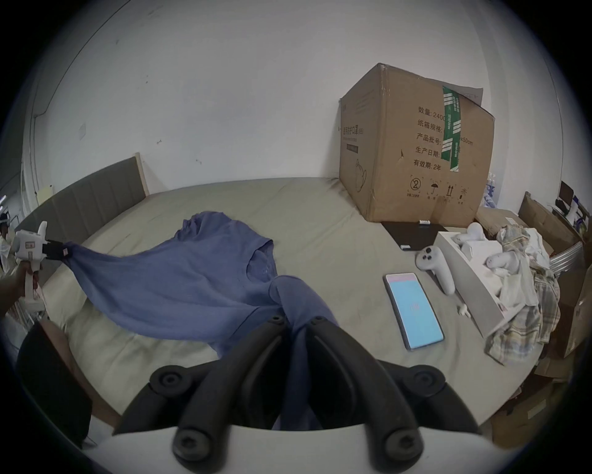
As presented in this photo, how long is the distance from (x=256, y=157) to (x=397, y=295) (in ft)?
3.41

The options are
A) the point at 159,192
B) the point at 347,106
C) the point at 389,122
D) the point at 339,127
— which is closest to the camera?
the point at 389,122

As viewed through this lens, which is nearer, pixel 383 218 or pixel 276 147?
pixel 383 218

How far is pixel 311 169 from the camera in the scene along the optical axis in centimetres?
103.9

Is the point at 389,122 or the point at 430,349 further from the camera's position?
the point at 389,122

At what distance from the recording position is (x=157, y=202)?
33.01 inches

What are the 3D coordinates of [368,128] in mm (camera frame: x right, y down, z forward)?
(236, -354, 467)

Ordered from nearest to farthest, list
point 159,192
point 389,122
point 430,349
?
point 430,349
point 389,122
point 159,192

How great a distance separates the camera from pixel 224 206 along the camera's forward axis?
676 millimetres

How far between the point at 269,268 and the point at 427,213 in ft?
1.82

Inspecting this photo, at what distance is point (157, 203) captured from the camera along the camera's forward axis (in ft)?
2.72

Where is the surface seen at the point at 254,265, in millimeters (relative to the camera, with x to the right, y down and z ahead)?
(-88, 60, 361)

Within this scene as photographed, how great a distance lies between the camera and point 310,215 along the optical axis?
0.57 meters

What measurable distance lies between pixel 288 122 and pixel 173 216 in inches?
31.31

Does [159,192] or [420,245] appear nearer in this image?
[420,245]

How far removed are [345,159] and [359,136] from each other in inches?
9.97

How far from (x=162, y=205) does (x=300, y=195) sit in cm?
76.5

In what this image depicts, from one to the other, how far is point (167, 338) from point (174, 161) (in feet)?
4.15

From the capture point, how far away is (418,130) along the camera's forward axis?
363mm

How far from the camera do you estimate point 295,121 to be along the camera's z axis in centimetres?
88.3

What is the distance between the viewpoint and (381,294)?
29.3 centimetres

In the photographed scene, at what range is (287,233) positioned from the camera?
0.48 m

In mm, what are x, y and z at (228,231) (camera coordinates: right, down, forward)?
(-188, -16, 465)
